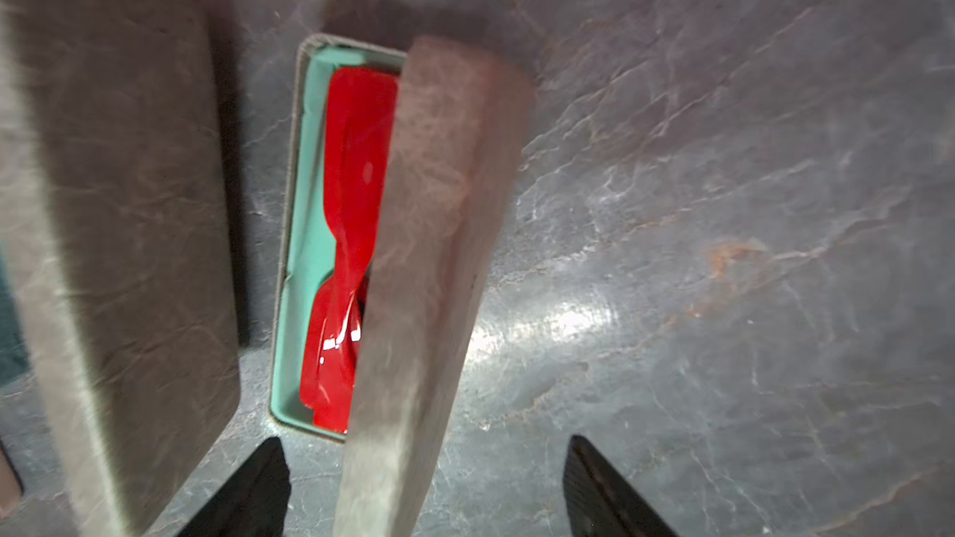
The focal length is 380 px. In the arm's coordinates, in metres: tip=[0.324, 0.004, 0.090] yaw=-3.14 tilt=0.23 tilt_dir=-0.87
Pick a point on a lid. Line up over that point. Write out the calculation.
Lid: at (416, 294)
Going straight down, the gripper lands at: (425, 464)
Offset right in the image ≈ -0.002 m
Offset up in the image ≈ 0.043 m
Image right, in the arm's axes = (cos(yaw), sin(yaw)) = (cos(-3.14), sin(-3.14)) = (-1.000, -0.002)
Image up, in the arm's axes = (-sin(yaw), cos(yaw)) = (0.002, -1.000)
Move = offset right × image right + offset up × image up = -0.002 × (-1.000, -0.002) + 0.043 × (0.002, -1.000) = (0.002, -0.043) m
Goal = tip + move = (0.324, 0.004) + (0.002, -0.043) = (0.326, -0.039) m
Distance to move = √(0.002² + (-0.043)²) = 0.043 m
Already lined up (within 0.02 m)? 0.043 ≥ 0.02, so no
